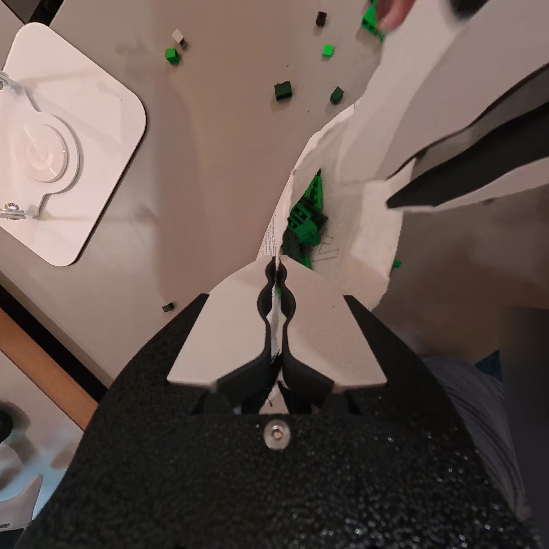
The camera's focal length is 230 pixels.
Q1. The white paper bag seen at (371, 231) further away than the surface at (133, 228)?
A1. no

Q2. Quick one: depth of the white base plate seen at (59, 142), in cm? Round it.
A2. 25cm

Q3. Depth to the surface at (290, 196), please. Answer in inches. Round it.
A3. 5in

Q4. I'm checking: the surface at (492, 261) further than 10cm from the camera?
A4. yes

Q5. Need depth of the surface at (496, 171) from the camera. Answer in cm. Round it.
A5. 7cm

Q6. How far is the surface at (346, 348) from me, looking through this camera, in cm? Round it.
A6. 7cm

